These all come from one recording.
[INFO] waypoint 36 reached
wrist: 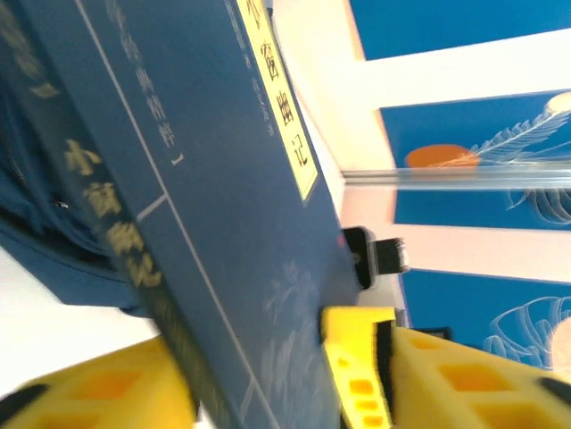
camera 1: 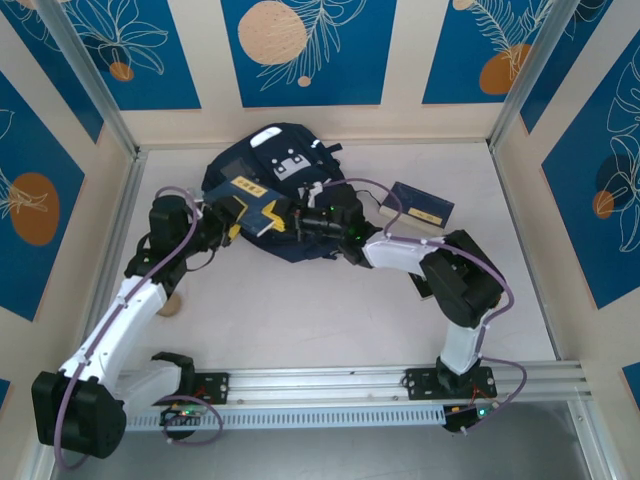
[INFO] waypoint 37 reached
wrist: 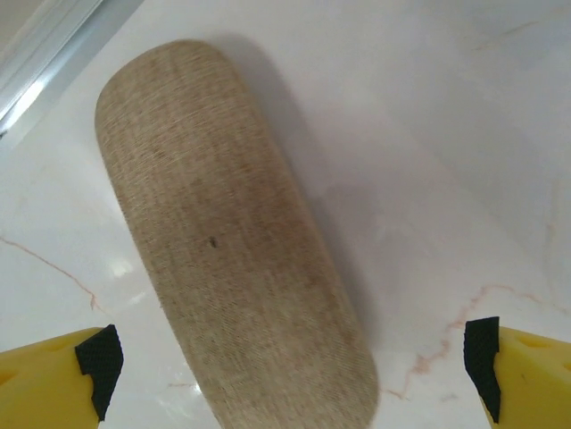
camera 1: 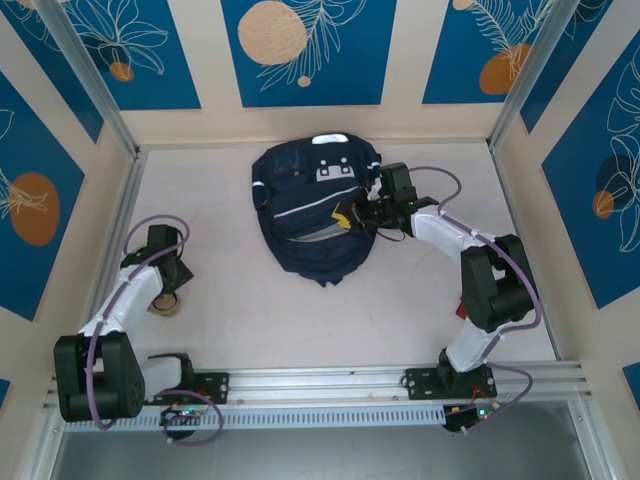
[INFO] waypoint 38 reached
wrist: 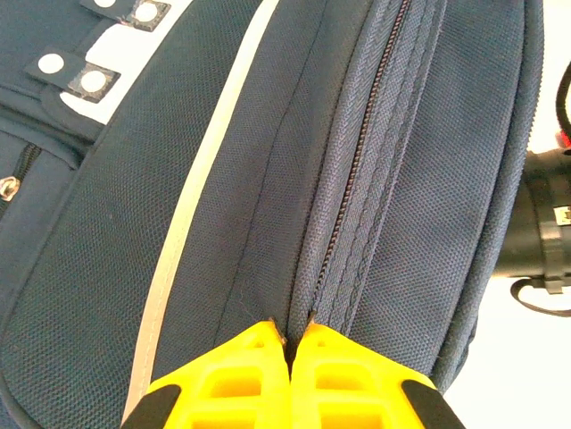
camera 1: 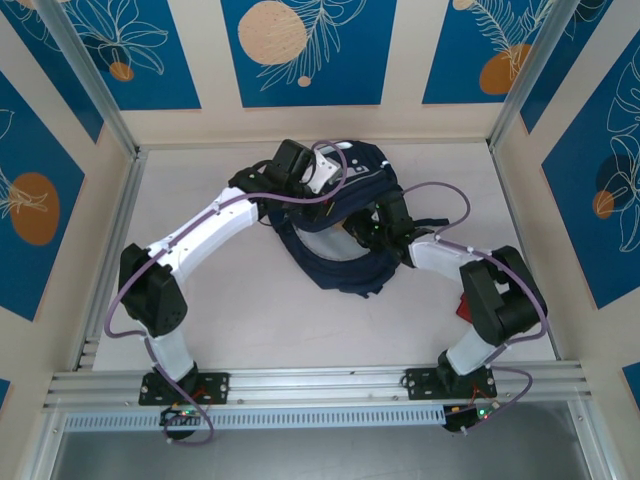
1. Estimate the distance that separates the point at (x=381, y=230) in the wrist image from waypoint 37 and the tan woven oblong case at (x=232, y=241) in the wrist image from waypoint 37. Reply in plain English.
About 6.3 cm, straight-line.
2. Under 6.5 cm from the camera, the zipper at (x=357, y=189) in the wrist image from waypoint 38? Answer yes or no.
no
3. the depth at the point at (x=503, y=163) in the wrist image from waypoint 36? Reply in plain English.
Around 79.4 cm.
